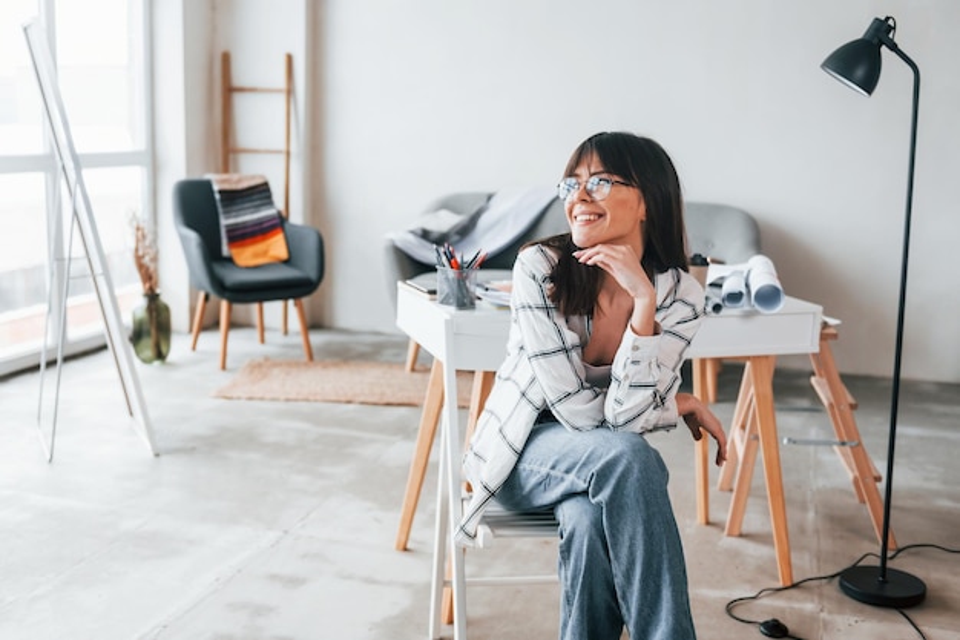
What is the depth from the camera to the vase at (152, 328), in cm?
521.1
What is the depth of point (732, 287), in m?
2.881
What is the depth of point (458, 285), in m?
2.717
